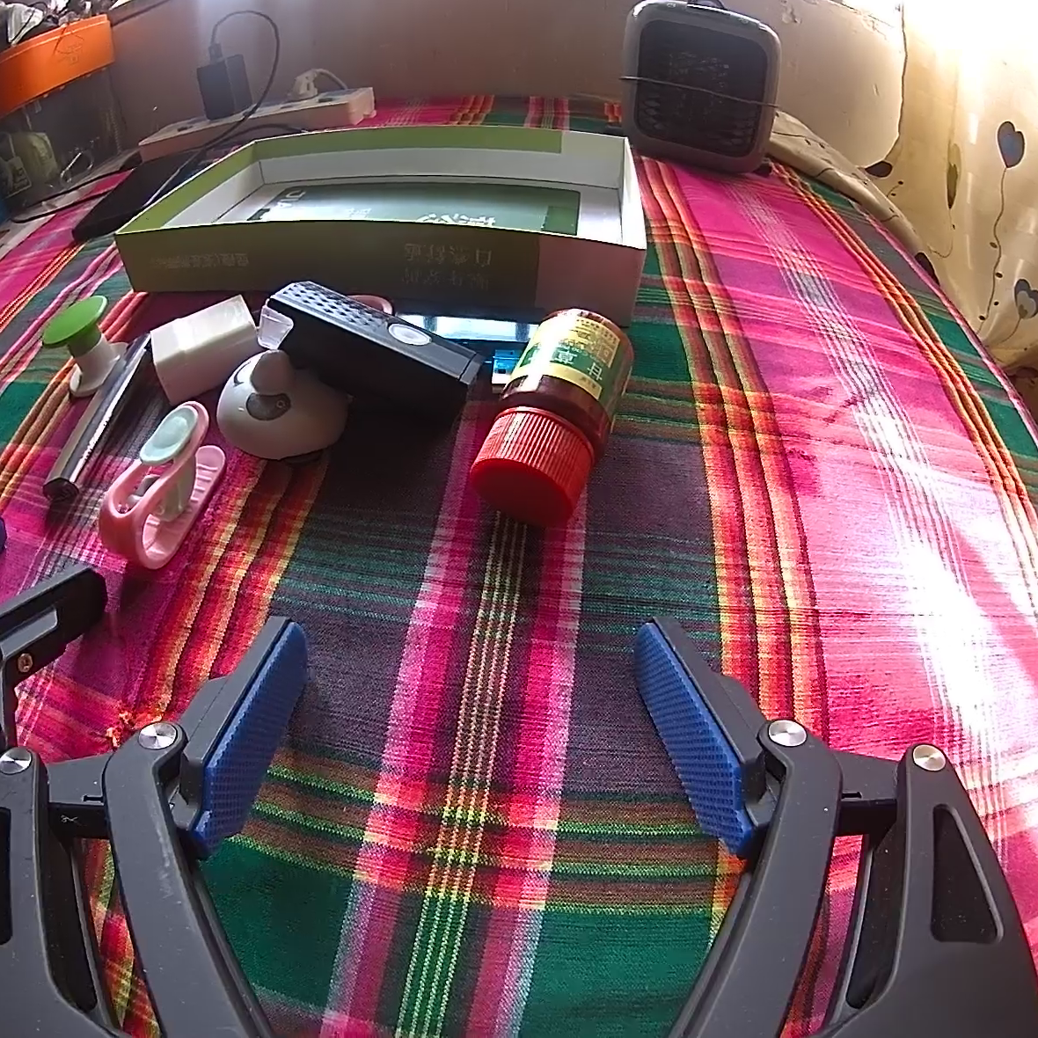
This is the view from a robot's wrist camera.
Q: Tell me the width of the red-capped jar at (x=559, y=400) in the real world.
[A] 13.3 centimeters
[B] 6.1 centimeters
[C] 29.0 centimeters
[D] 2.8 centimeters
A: D
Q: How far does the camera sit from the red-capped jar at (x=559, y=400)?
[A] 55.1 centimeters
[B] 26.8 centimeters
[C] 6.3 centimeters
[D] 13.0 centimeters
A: D
